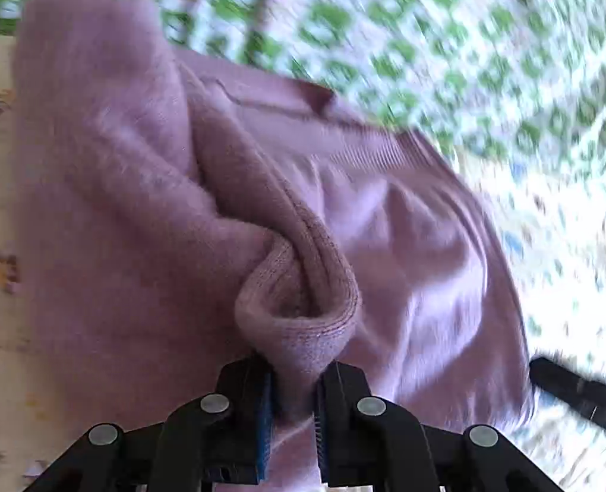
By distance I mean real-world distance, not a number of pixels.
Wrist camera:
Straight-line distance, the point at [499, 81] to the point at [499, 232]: 177mm.
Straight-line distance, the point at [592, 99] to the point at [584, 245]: 237mm.
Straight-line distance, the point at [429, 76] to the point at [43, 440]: 434mm.
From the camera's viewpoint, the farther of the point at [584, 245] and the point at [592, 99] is the point at [584, 245].
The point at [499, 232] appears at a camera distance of 353mm.
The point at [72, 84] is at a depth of 120mm.
